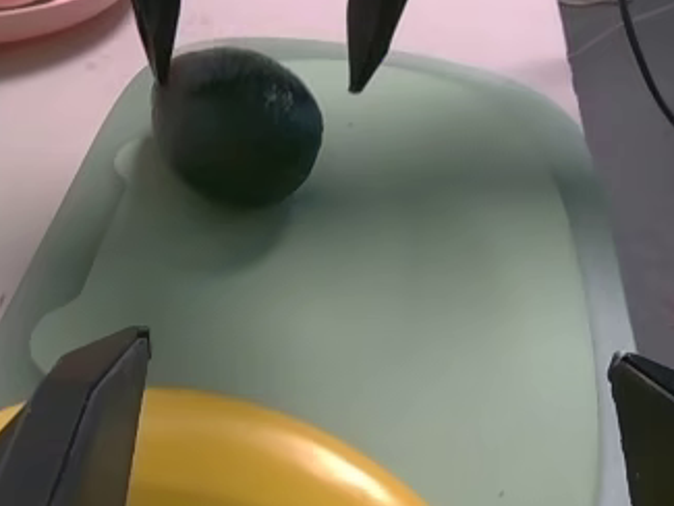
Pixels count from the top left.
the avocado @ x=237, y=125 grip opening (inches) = 2.4
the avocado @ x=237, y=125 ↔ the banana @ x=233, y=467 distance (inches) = 5.0
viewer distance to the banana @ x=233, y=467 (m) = 0.195
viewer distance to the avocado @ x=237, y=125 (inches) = 10.7
